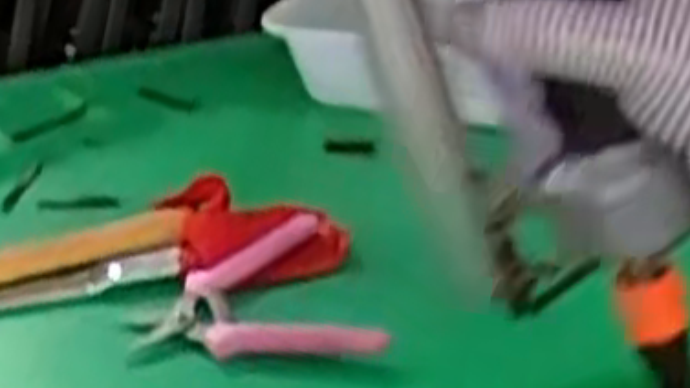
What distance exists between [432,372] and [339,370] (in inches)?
1.97

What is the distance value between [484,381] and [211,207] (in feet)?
0.71

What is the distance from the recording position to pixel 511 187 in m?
0.50

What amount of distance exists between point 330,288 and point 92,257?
140 millimetres

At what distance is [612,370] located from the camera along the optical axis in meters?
0.64

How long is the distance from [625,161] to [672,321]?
80 millimetres

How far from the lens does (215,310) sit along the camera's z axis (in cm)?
72.0

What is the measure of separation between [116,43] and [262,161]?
28.3 cm

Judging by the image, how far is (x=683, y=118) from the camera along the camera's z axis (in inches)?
16.74

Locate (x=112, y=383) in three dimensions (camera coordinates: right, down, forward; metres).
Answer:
(-0.116, 0.095, 0.673)

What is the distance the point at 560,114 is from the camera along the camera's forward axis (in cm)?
44.6

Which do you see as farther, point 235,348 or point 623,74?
point 235,348

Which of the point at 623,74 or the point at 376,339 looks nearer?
the point at 623,74

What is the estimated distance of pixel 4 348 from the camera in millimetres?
688

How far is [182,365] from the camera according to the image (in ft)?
2.27

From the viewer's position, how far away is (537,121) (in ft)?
1.50

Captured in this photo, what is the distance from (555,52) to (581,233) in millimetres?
78

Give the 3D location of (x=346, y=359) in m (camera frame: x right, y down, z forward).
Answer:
(0.001, 0.084, 0.678)

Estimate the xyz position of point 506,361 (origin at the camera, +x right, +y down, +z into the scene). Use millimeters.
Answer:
(78, 81, 646)

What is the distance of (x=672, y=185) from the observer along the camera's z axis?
17.74 inches
